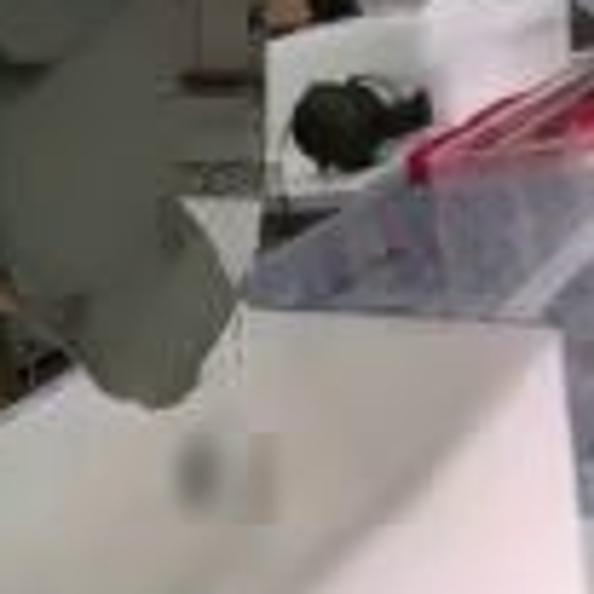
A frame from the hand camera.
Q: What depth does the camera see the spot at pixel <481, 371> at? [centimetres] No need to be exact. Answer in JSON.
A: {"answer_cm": 14}
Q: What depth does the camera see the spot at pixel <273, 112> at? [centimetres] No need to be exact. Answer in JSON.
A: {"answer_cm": 140}
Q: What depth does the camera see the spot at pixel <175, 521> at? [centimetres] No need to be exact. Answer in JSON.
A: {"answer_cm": 13}
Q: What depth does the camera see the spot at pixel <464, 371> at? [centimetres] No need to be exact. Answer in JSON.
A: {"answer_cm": 14}
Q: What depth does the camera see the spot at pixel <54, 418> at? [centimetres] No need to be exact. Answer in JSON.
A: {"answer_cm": 18}
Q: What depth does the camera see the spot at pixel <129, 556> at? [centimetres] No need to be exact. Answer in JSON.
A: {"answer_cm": 13}
